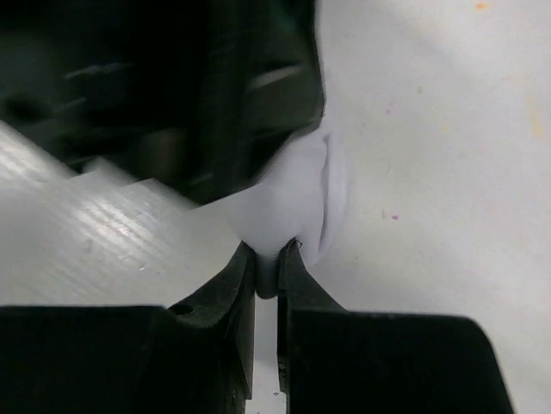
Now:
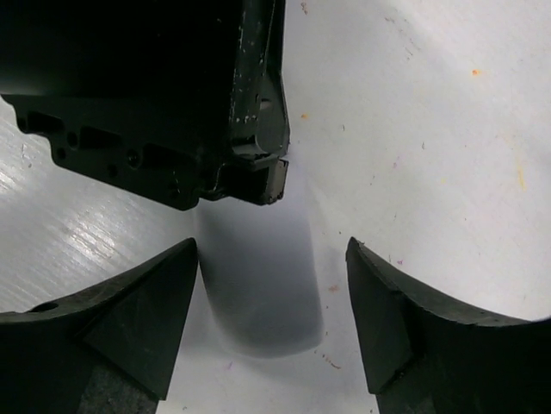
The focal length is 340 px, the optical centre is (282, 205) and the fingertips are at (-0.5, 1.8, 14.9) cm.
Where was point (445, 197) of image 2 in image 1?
[445, 145]
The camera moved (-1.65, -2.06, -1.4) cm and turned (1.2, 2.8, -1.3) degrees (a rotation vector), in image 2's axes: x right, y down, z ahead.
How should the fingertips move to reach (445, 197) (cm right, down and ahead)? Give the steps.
In image 1: (445, 145)
Lens distortion: small
Without the rotation = (445, 145) rotated by (-1.2, -2.8, 1.3) degrees = (426, 157)
Disparity in y = 157 - 197 = -40 px
Pixels from centre = 157 - 205 = -48 px
Depth = (focal length × move down - pixels from centre × move ahead) / disparity = (340 × (-2.06) - (-48) × (-1.4)) / (-40) = (-700.4 - 67.2) / (-40) = -767.6 / (-40) = 19.2 cm
Right of the camera = (x - centre x) × depth / focal length = (445 - 282) × 19.2 / 340 = 9.2 cm
Down from the camera = (y - centre y) × depth / focal length = (197 - 205) × 19.2 / 340 = -0.5 cm
From the fingertips = (right, down, depth) - fingertips = (9.2, -0.5, 19.2) - (-0.5, 1.8, 14.9) = (9.7, -2.3, 4.3) cm
Would the fingertips close on that exact spot? no
